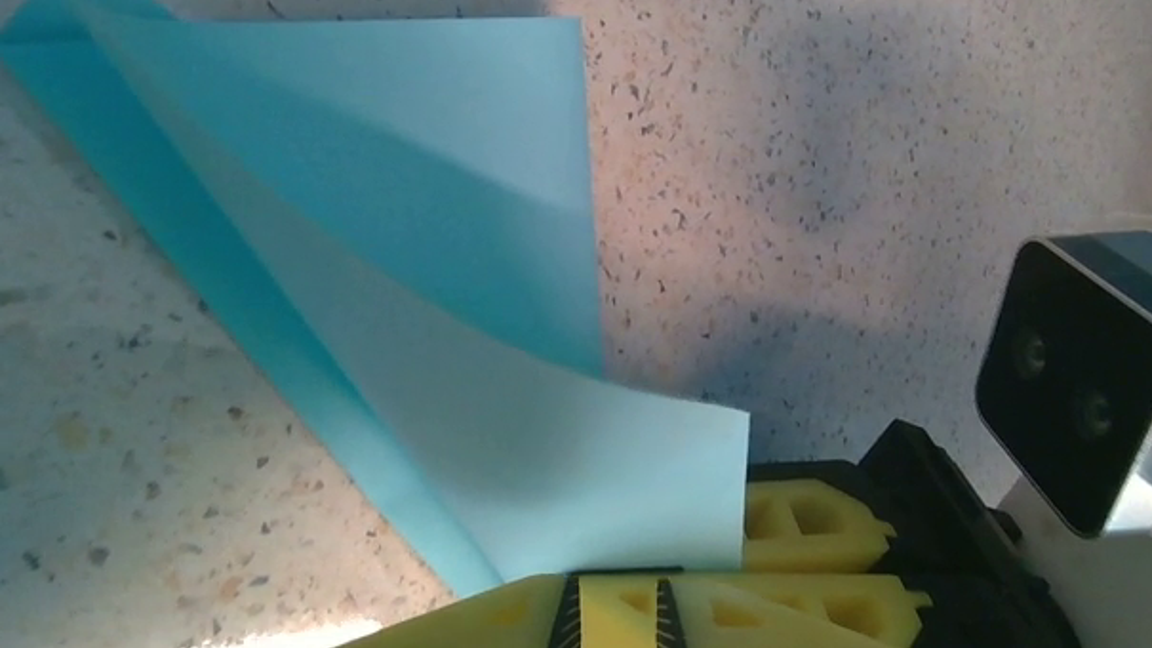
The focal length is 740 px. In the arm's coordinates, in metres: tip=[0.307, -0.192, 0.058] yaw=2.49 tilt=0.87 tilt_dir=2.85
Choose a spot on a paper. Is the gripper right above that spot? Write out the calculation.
Paper: pixel (366, 187)
Where the gripper would land: (413, 503)
Gap right in the picture ≈ -0.005 m
Gap up in the picture ≈ 0.051 m
Picture right, in the arm's axes = (cos(yaw), sin(yaw)) = (cos(2.49), sin(2.49)) = (-0.795, 0.606)
Picture up, in the arm's axes = (-sin(yaw), cos(yaw)) = (-0.606, -0.795)
Move = gap right × picture right + gap up × picture up = -0.005 × (-0.795, 0.606) + 0.051 × (-0.606, -0.795) = (-0.027, -0.044) m
Target = tip + move = (0.307, -0.192) + (-0.027, -0.044) = (0.280, -0.236) m
Distance to move = √((-0.027)² + (-0.044)²) = 0.052 m
Lined up (within 0.02 m)? 0.052 ≥ 0.02, so no
